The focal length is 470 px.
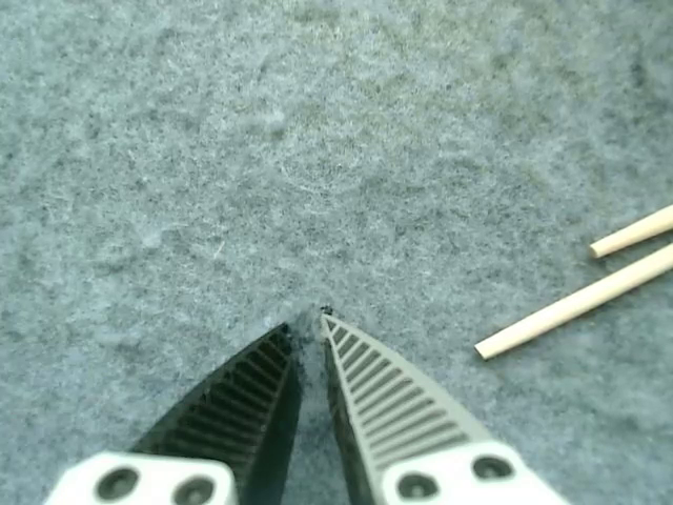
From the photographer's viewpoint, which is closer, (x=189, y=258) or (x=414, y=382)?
(x=414, y=382)

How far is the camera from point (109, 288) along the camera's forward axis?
139 millimetres

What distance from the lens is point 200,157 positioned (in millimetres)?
140

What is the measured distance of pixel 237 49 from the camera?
141mm

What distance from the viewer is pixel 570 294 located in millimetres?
129

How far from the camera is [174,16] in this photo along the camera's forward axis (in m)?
0.143

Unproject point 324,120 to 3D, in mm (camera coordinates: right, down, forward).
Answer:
(-3, -38, 138)

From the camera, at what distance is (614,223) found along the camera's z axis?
5.10 inches

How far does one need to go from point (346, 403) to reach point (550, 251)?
7.4 centimetres

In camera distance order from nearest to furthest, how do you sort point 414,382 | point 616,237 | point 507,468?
point 507,468 < point 414,382 < point 616,237

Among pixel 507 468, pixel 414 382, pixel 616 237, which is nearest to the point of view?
pixel 507 468

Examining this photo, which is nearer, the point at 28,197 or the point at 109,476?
the point at 109,476

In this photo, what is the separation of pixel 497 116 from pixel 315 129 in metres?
0.051

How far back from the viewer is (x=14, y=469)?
0.449ft

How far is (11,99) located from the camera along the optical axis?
0.146m

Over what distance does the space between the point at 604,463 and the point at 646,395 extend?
21 millimetres

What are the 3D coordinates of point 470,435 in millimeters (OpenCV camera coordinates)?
(23, 31, 80)

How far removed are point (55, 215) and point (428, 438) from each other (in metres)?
0.124

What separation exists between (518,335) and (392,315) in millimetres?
33

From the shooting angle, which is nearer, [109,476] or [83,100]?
[109,476]

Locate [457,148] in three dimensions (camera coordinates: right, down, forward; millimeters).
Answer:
(34, -29, 134)

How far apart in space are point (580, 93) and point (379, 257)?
72mm

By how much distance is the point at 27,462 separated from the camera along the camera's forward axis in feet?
0.448
